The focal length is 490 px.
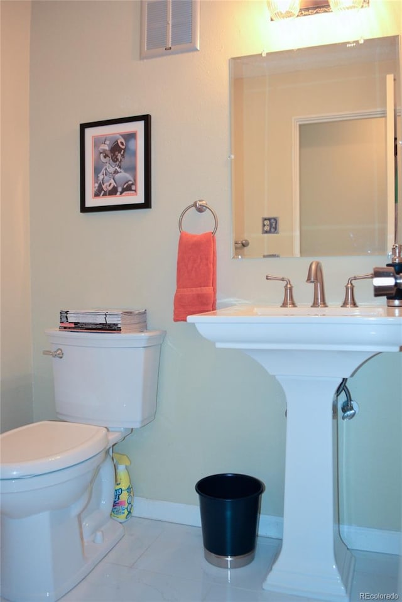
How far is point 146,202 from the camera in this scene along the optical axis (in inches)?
75.1

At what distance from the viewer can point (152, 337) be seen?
1.79m

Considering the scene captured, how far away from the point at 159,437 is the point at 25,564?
65 cm

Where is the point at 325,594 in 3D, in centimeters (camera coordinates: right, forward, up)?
(36, 142, -85)

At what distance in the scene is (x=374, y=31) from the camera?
1.64 meters

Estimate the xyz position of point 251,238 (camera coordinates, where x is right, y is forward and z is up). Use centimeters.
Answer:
(18, 178, 23)

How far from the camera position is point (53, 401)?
6.87ft

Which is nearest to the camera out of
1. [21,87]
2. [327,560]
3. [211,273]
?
[327,560]

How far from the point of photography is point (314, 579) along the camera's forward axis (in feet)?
4.70

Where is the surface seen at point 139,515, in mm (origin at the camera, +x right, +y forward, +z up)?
(-246, 1945, -852)

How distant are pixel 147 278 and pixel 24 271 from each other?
22.1 inches

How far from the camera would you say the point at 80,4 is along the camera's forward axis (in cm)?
202

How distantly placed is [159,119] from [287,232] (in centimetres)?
68

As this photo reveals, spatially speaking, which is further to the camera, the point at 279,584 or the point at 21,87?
the point at 21,87

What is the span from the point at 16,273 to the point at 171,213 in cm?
70

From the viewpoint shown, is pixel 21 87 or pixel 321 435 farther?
pixel 21 87

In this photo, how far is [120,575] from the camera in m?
1.55

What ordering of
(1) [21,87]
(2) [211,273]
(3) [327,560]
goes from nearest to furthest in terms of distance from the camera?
(3) [327,560]
(2) [211,273]
(1) [21,87]

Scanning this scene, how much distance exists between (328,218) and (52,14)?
4.77 feet

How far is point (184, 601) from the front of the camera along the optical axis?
142 cm

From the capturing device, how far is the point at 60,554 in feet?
4.79

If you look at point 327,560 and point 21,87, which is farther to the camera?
point 21,87

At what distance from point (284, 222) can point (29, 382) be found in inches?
49.6
